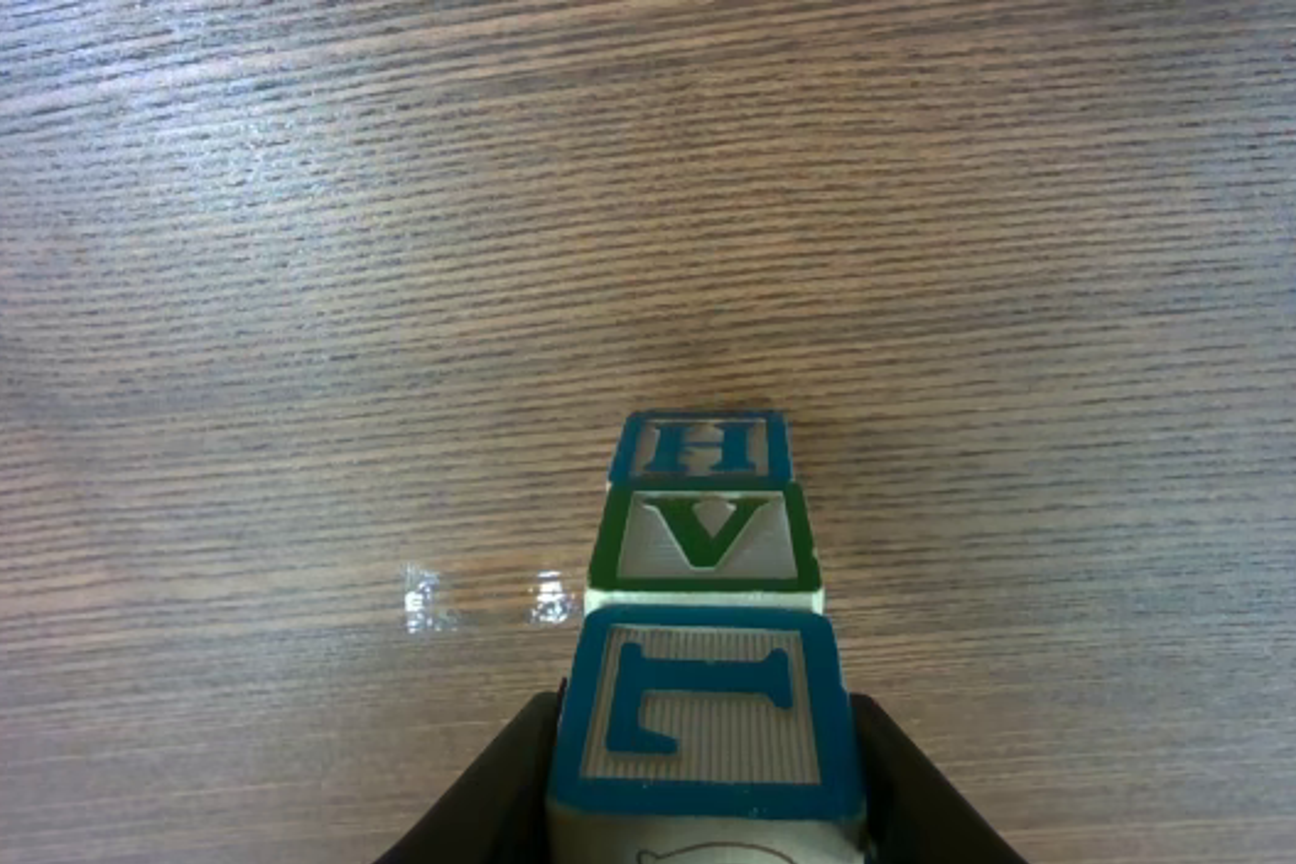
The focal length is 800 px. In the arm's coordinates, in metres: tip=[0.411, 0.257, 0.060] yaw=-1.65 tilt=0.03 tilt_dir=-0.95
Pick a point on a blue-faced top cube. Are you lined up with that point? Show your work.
Blue-faced top cube: at (690, 450)
Going straight down, the gripper lands at: (699, 476)
Gap right in the image: about -0.001 m
Gap up in the image: about 0.016 m
Image right, in the arm's axes = (cos(yaw), sin(yaw)) = (cos(-1.65), sin(-1.65)) = (-0.079, -0.997)
Image up, in the arm's axes = (-sin(yaw), cos(yaw)) = (0.997, -0.079)
Move = gap right * image right + gap up * image up = -0.001 * (-0.079, -0.997) + 0.016 * (0.997, -0.079) = (0.016, 0.000) m
New position = tip + move = (0.411, 0.257) + (0.016, 0.000) = (0.427, 0.257) m
Length of the move = sqrt(0.016^2 + 0.000^2) = 0.016 m
Lined up (within 0.02 m)? 0.016 < 0.02, so yes
